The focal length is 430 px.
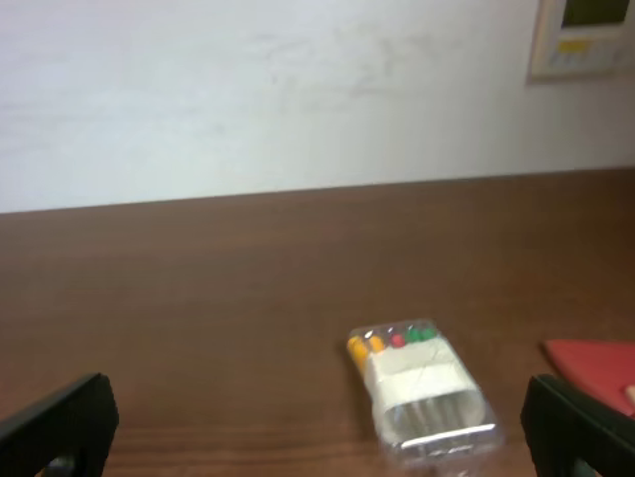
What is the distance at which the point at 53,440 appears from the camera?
74 mm

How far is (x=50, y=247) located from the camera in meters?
0.519

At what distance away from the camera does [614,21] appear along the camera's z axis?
1.764ft

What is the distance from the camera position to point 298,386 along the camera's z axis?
31.4cm

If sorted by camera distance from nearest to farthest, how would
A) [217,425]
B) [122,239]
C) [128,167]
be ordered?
[217,425] < [122,239] < [128,167]

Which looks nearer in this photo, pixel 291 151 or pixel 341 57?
pixel 341 57

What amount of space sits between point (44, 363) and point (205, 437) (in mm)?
166

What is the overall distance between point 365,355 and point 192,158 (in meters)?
0.410

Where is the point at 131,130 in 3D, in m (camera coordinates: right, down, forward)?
(-0.250, -0.145, 0.573)

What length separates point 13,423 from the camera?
0.226ft

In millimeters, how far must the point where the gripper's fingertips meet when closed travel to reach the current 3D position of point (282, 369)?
246

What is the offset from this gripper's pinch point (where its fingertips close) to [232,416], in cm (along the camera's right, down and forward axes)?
(-5.8, 8.7, 19.9)

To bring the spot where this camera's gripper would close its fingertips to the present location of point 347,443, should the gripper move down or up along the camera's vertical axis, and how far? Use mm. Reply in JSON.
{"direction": "down", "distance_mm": 95}

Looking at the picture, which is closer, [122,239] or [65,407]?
[65,407]

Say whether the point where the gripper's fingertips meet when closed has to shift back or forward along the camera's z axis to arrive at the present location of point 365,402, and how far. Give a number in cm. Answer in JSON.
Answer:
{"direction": "forward", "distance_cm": 20.4}

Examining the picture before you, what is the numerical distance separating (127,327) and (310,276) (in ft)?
0.578

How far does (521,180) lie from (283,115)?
1.164 ft

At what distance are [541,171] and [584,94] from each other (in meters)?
0.117

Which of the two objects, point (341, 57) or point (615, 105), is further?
point (615, 105)

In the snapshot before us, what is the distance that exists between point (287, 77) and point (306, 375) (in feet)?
1.282

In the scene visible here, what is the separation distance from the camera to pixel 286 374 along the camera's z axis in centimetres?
32.5

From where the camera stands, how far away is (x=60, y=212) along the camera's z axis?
0.608 metres

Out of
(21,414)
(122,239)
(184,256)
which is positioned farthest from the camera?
(122,239)

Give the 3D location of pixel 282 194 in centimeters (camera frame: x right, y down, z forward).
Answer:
(-5.1, -6.4, 62.0)

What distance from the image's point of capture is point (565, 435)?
7.9 cm

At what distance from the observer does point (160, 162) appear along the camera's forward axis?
23.53 inches

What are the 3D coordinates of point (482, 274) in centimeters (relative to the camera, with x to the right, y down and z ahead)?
(16.3, 3.6, 42.5)
